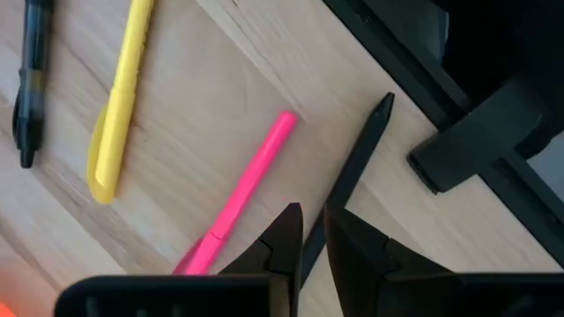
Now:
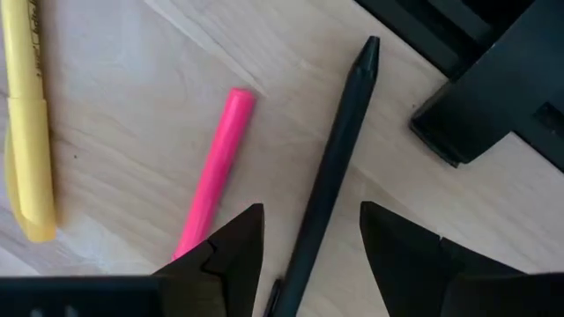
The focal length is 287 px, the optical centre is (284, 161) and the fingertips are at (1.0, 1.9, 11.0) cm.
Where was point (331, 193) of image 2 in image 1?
[343, 199]
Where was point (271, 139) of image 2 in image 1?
[304, 152]
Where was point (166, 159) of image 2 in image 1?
[217, 155]
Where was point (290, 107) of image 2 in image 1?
[321, 131]
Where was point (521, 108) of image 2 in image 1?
[484, 159]
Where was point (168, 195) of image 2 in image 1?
[213, 183]
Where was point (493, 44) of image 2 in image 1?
[470, 112]
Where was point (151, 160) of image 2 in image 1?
[205, 154]
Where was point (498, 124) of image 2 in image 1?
[467, 167]
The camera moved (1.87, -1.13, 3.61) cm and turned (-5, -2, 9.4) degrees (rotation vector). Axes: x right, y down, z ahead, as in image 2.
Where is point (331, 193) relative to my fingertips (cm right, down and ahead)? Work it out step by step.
Same point in image 1: (343, 199)
Lens distortion: small
Corrected for the turn = (343, 199) rotated by (5, 2, -9.4) degrees = (356, 163)
Parallax in y = 163 - 193 = -30 px
Pixels from centre = 163 - 161 = 2 px
Depth = (focal length * move down - pixels from centre * move ahead) / parallax = (287 * (-1.13) - 2 * 3.61) / (-30) = (-324.31 - 7.22) / (-30) = -331.53 / (-30) = 11.1 cm
Right of the camera = (x - centre x) * depth / focal length = (331 - 284) * 11.1 / 287 = 1.8 cm
Down from the camera = (y - centre y) * depth / focal length = (193 - 161) * 11.1 / 287 = 1.2 cm
Offset = (right, down, depth) - fingertips = (1.8, 1.2, 11.1) - (1.0, 1.9, 11.0) = (0.8, -0.7, 0.1) cm
Would closing now pinch that exact spot? yes
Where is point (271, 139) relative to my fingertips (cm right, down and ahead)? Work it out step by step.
Same point in image 1: (304, 152)
Lens distortion: small
Corrected for the turn = (304, 152) rotated by (5, 2, -9.4) degrees = (310, 123)
Parallax in x = 310 - 271 = 39 px
Pixels from centre = 310 - 284 = 26 px
Depth = (focal length * move right - pixels from centre * move ahead) / parallax = (287 * 1.87 - 26 * 3.61) / 39 = (536.69 - 93.86) / 39 = 442.83 / 39 = 11.4 cm
Right of the camera = (x - centre x) * depth / focal length = (271 - 284) * 11.4 / 287 = -0.5 cm
Down from the camera = (y - centre y) * depth / focal length = (139 - 161) * 11.4 / 287 = -0.9 cm
Offset = (right, down, depth) - fingertips = (-0.5, -0.9, 11.4) - (1.0, 1.9, 11.0) = (-1.5, -2.8, 0.4) cm
Would closing now pinch that exact spot? no
